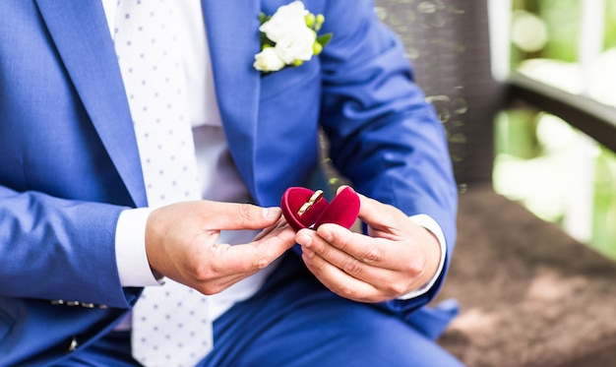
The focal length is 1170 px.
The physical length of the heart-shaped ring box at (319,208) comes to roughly 7.2 cm.
